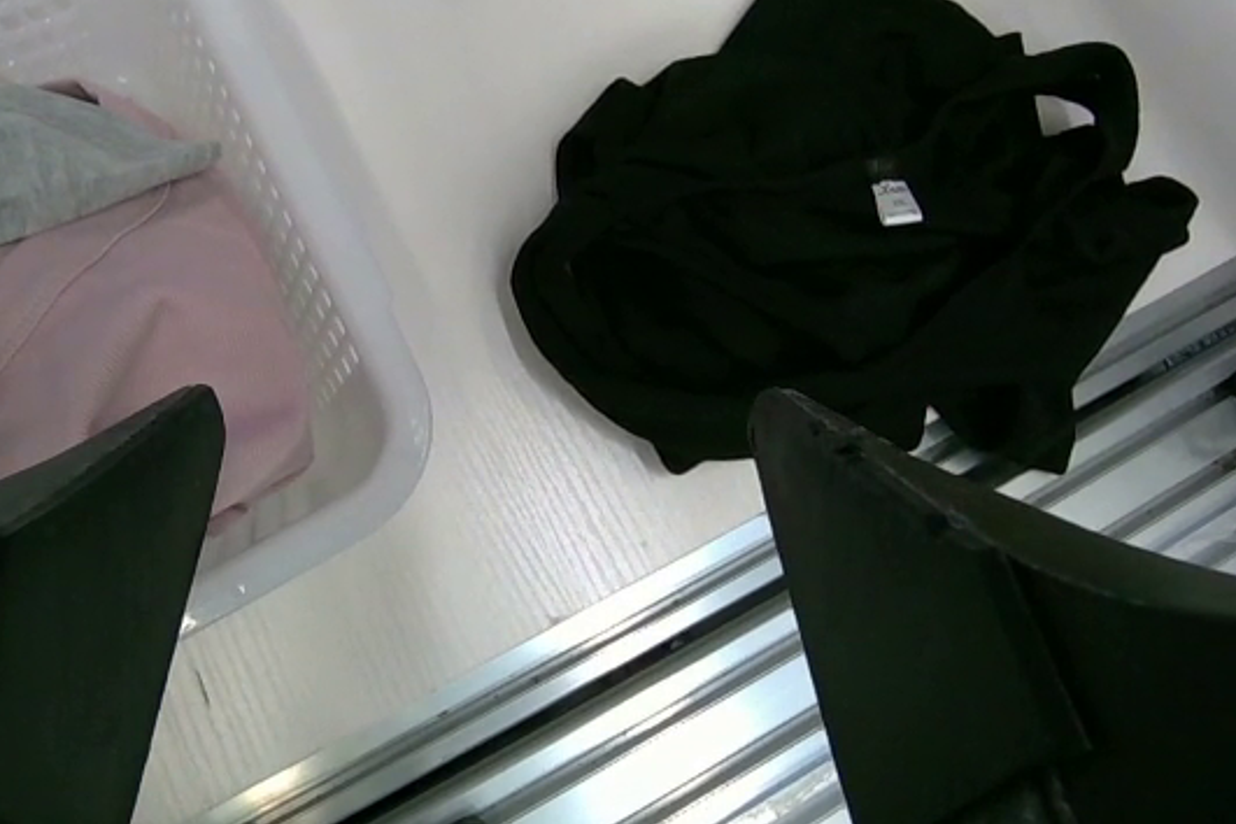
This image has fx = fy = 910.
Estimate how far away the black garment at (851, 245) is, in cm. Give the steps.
True size ≈ 25.8 cm
Edge pixels: (557, 153), (1114, 327)
Size in pixels = √((1114 − 557)² + (327 − 153)²) = 584 px
Distance = focal length × true size ÷ size in pixels = 910 × 25.8 ÷ 584 = 40.2 cm
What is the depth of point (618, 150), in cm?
39.4
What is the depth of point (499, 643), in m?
0.370
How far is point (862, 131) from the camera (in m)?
0.403
